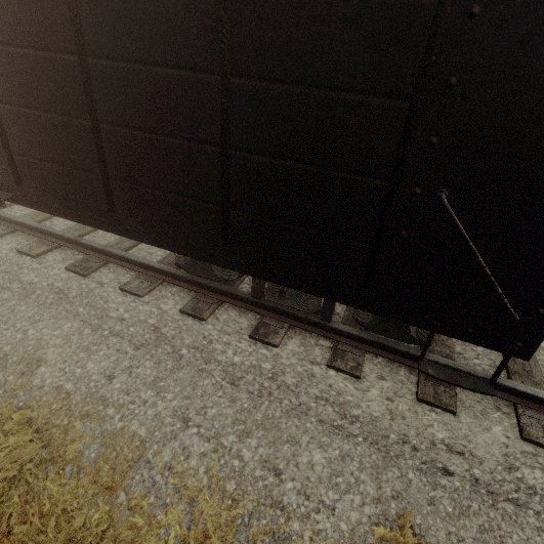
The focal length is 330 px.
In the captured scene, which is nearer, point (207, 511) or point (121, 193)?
point (207, 511)

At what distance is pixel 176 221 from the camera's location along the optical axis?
320cm

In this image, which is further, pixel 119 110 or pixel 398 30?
pixel 119 110

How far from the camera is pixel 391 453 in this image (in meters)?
3.15

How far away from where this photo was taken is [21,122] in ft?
11.0

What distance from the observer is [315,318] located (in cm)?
408

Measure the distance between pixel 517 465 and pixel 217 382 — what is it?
9.78 feet

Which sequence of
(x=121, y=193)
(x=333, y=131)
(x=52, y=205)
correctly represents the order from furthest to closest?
(x=52, y=205), (x=121, y=193), (x=333, y=131)

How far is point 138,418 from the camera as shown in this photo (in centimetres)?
331

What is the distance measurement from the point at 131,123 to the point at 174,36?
2.74 ft

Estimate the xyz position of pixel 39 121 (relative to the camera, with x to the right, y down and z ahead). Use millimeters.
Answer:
(-2265, -1479, 3247)

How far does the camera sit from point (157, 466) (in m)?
3.04

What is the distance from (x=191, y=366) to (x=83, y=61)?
10.1 ft

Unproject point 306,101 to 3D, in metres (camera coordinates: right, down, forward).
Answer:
(0.24, -1.17, 2.18)

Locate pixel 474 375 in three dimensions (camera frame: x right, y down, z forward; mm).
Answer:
(2206, 1115, 3511)

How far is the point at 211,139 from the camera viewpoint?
8.57ft

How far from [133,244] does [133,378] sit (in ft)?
8.56

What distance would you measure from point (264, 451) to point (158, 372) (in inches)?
57.5

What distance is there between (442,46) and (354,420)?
125 inches

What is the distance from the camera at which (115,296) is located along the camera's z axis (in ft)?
14.8

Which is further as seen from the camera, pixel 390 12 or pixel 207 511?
pixel 207 511

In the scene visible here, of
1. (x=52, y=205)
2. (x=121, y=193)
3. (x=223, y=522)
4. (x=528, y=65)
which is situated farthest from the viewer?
(x=52, y=205)

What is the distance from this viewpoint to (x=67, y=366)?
12.3 feet
